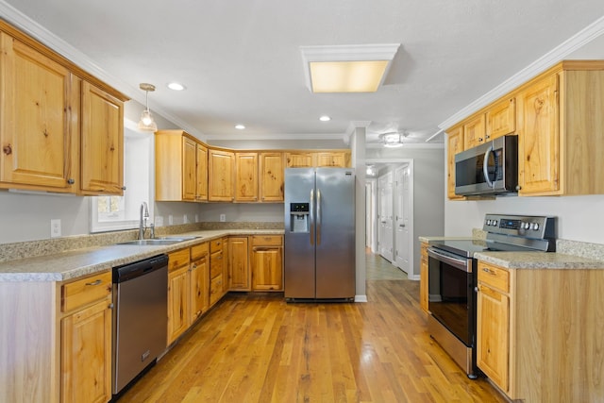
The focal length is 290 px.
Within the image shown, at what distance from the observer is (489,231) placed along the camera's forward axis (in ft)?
9.40

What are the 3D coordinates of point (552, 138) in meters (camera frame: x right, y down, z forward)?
(1.63, -0.41, 1.91)

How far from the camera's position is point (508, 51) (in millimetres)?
2135

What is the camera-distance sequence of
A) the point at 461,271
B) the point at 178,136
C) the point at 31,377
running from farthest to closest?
the point at 178,136 > the point at 461,271 > the point at 31,377

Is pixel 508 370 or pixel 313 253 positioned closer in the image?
pixel 508 370

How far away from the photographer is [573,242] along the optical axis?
204cm

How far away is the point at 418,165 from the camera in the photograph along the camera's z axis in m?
5.08

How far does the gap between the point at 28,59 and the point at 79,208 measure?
1118mm

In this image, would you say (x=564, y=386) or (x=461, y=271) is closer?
(x=564, y=386)

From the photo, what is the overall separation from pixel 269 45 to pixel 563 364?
2770 mm

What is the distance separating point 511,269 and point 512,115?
1.25 metres

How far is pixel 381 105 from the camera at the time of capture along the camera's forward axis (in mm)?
3240

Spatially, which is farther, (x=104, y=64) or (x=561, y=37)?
(x=104, y=64)

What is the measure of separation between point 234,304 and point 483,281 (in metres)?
2.89

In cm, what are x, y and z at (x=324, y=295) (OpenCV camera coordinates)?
(29, 122, 381)

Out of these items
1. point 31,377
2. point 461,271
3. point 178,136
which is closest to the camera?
point 31,377

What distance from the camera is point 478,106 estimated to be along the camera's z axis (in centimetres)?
312

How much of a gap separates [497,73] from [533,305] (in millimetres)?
1857

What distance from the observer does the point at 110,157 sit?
85.1 inches

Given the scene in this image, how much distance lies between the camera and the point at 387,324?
3.15 meters

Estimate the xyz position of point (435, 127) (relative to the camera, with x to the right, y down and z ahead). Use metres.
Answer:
(1.88, -1.04, 4.13)

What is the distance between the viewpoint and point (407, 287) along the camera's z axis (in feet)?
15.1

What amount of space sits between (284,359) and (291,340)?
1.15ft
